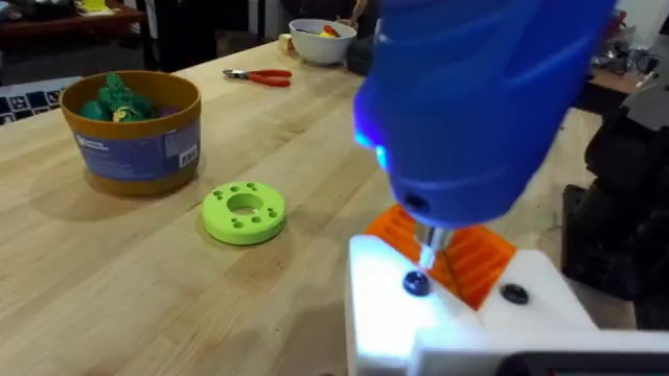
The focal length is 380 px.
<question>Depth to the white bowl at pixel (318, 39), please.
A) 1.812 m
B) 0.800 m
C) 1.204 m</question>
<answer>B)</answer>
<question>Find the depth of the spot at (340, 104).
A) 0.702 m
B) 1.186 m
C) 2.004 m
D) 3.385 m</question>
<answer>A)</answer>
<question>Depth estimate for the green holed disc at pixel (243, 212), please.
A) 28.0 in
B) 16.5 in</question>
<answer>B)</answer>
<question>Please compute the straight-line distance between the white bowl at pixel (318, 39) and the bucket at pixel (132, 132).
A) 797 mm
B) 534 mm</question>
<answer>B)</answer>
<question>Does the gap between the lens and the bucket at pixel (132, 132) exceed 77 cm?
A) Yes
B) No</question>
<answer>B)</answer>
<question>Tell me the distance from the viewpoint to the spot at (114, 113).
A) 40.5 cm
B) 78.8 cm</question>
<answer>A)</answer>
